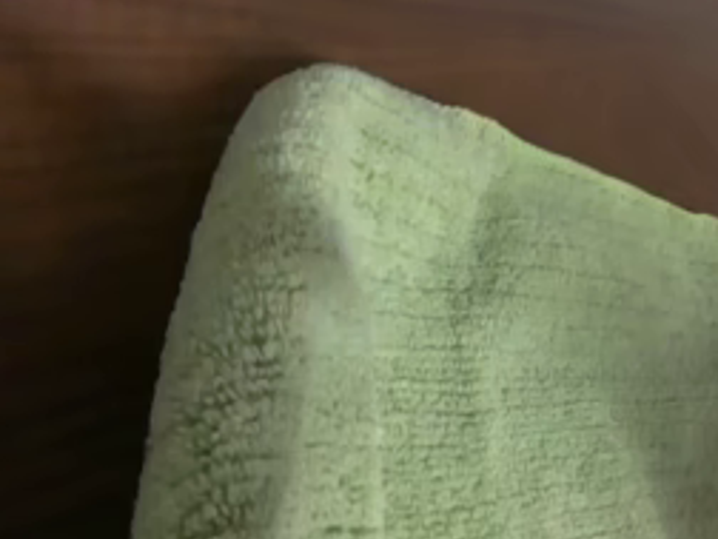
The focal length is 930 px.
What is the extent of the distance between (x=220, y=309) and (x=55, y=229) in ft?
0.142

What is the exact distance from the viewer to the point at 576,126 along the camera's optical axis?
30.9 cm

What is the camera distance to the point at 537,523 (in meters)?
0.220

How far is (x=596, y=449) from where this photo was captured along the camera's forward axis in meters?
0.246

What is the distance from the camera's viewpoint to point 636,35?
0.363m

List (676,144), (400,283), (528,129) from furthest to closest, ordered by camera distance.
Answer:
(676,144)
(528,129)
(400,283)

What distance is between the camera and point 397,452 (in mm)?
199

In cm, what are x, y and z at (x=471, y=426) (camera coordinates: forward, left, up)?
(21.6, -2.7, -3.7)

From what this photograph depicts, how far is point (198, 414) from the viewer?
0.445 ft

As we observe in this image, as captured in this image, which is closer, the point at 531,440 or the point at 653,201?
the point at 531,440

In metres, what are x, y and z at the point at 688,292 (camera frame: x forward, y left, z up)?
(0.307, -0.114, -0.007)

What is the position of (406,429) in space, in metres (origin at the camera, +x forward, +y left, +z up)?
(0.202, -0.011, -0.035)

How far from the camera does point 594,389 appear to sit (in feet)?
0.829

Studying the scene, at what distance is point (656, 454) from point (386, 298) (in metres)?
0.112

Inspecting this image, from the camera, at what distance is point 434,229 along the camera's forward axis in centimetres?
22.4

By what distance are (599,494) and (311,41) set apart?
0.450ft

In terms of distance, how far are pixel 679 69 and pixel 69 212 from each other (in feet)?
0.942

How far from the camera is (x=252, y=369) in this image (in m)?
0.140

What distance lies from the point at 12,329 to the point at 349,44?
11.4 cm

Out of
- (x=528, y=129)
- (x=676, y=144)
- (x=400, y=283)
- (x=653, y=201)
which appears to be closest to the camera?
(x=400, y=283)

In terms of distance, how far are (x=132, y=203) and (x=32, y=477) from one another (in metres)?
0.054

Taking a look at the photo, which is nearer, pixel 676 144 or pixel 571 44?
pixel 571 44
